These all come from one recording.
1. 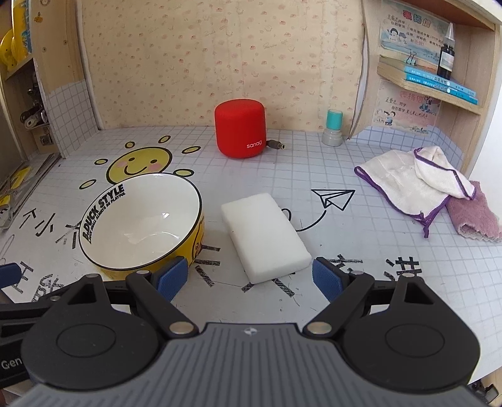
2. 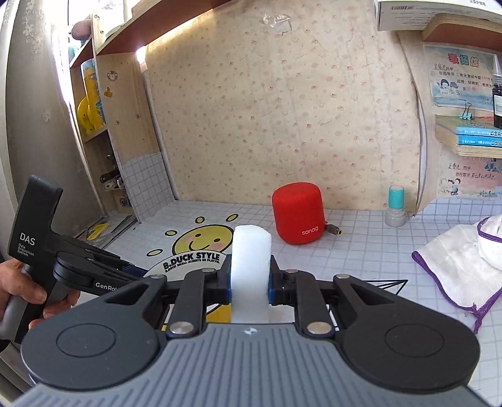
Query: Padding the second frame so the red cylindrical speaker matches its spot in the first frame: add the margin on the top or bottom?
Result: bottom
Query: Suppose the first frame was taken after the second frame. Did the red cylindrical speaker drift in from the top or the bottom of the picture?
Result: the bottom
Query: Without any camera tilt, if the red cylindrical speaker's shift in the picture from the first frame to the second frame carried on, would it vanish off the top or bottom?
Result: bottom
